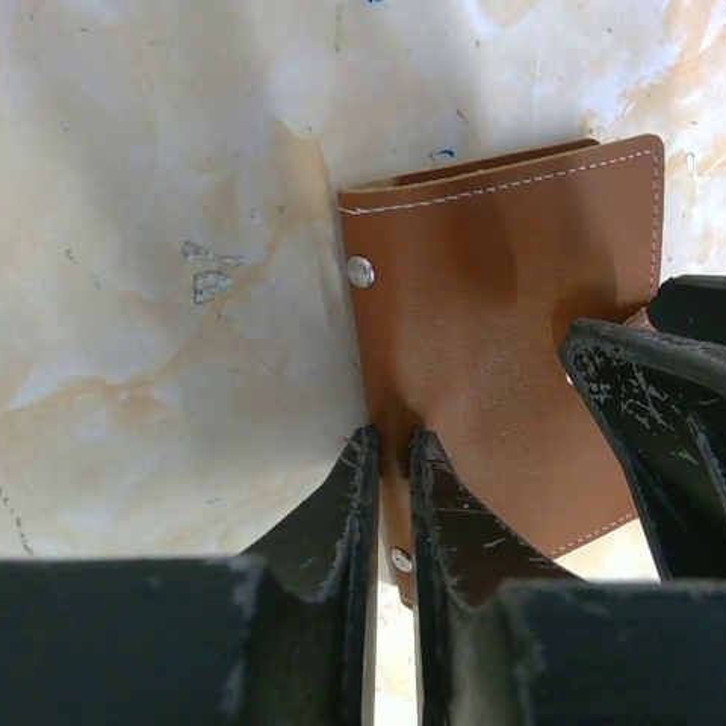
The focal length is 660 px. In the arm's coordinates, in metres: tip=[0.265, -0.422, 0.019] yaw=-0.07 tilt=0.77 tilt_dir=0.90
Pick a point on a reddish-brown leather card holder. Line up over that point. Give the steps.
Reddish-brown leather card holder: pixel (502, 245)
Spot straight below the gripper: (379, 437)
Offset right in the picture ≈ 0.022 m
Offset up in the picture ≈ 0.046 m
Picture right, in the arm's axes = (cos(yaw), sin(yaw)) = (cos(-0.07), sin(-0.07)) = (0.998, -0.070)
Picture up, in the arm's axes = (-sin(yaw), cos(yaw)) = (0.070, 0.998)
Move = offset right · picture right + offset up · picture up = 0.022 · (0.998, -0.070) + 0.046 · (0.070, 0.998) = (0.025, 0.044) m
Goal = tip + move = (0.265, -0.422) + (0.025, 0.044) = (0.290, -0.378) m
Length of the move = √(0.025² + 0.044²) = 0.051 m
Lined up already (within 0.02 m)? 0.051 ≥ 0.02, so no
